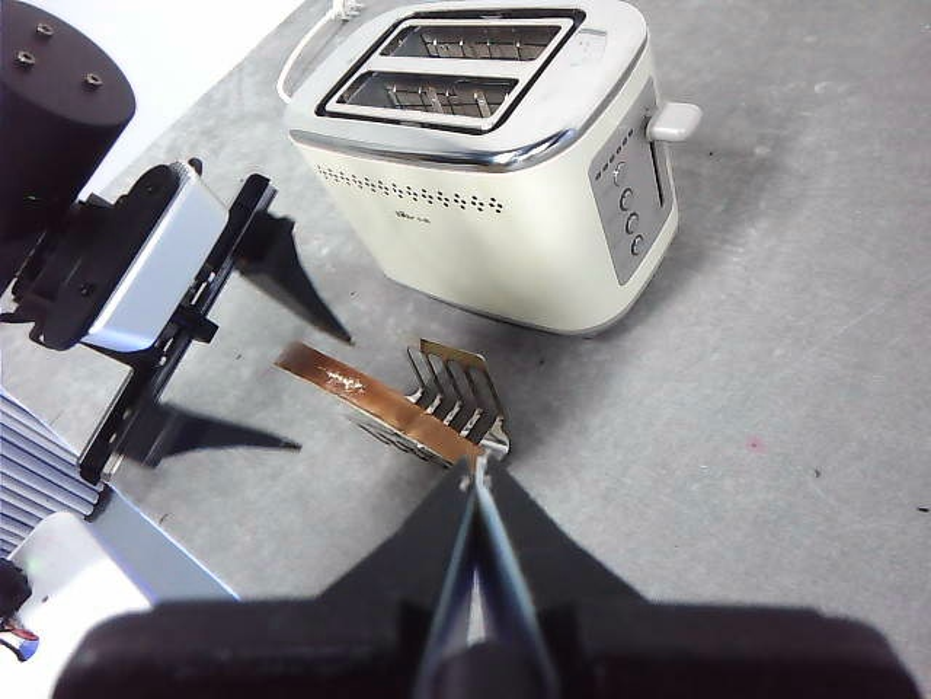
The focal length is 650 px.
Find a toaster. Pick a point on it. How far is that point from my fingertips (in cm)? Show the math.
Where the fingertips would meet: pixel (482, 505), depth ~ 12.3 cm
Toaster: pixel (496, 160), depth ~ 35.7 cm
Ahead = object depth - fingertip depth = 35.7 - 12.3 = 23.4 cm
Right of the fingertips ~ 1.0 cm
Down from the fingertips ~ -13.1 cm
Total distance = sqrt(ahead**2 + right**2 + down**2) = sqrt(23.4**2 + 1.0**2 + (-13.1)**2) = 26.8 cm
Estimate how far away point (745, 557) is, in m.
0.36
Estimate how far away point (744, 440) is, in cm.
40.1
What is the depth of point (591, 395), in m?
0.46
